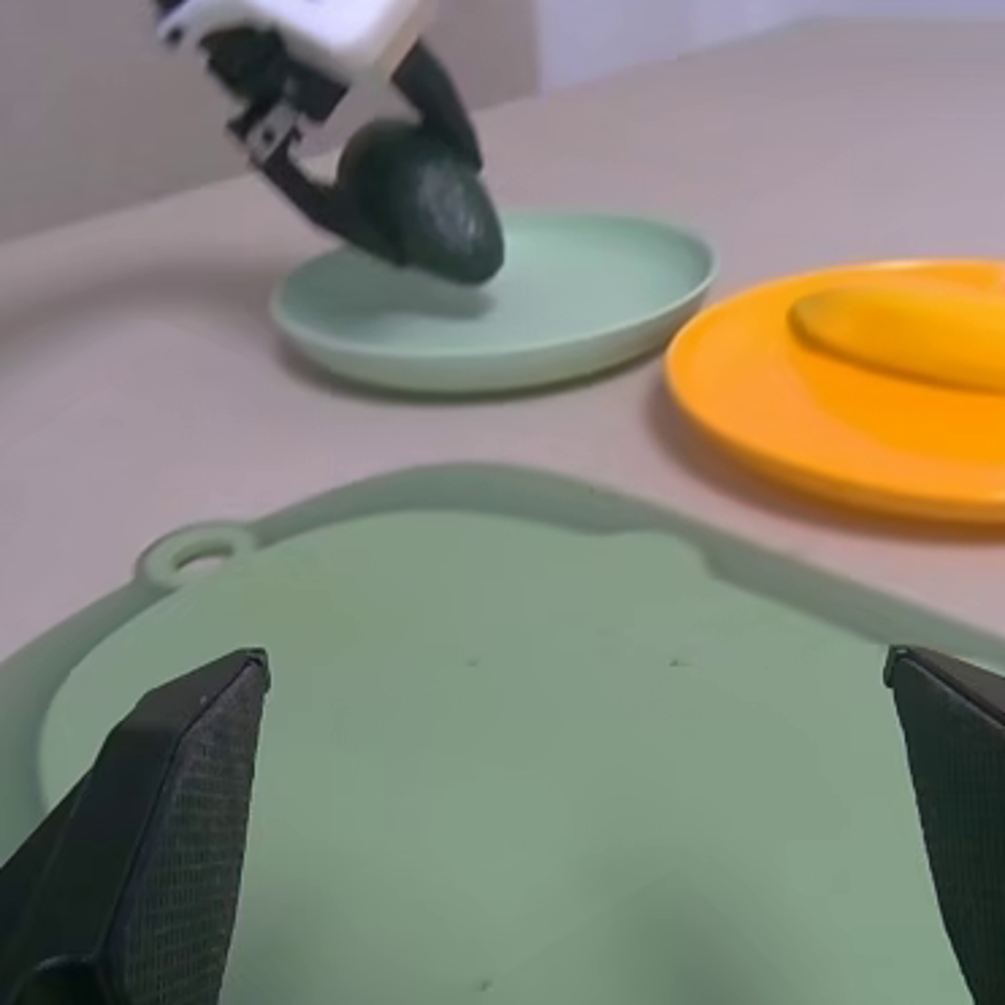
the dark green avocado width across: 3.9 centimeters
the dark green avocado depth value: 39.9 centimeters
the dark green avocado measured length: 7.2 centimeters
